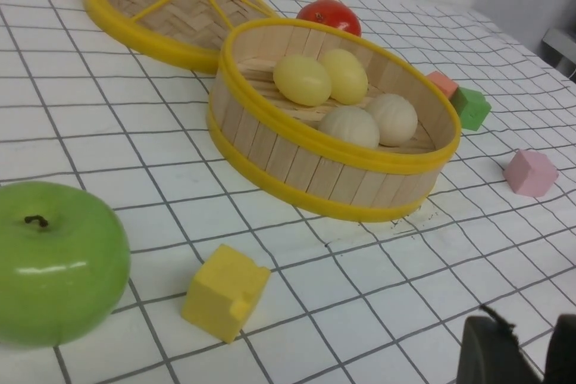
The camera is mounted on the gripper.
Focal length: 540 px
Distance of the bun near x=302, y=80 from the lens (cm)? 45.7 cm
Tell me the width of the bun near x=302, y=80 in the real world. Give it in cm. 5.2 cm
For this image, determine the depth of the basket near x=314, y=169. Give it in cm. 40.1 cm
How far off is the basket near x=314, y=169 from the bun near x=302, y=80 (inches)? 3.9 in
